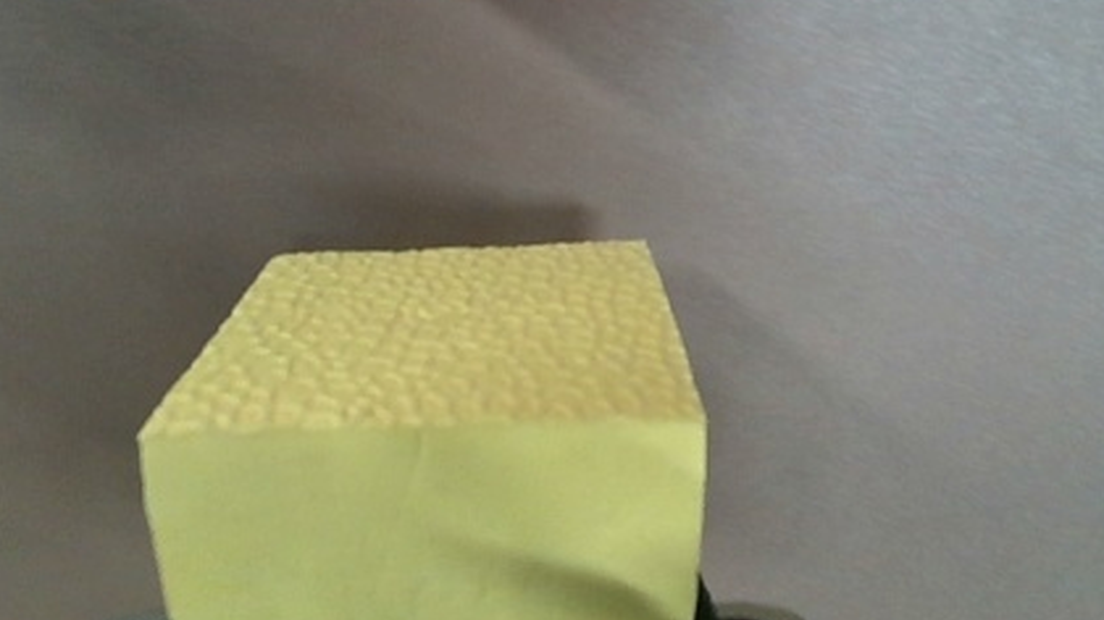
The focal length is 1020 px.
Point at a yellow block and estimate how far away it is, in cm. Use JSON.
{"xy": [427, 461], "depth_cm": 10.2}
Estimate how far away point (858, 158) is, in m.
0.173
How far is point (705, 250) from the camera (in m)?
0.178
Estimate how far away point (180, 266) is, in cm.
18.5
